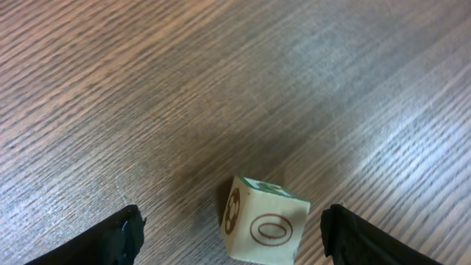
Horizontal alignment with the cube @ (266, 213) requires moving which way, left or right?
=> right
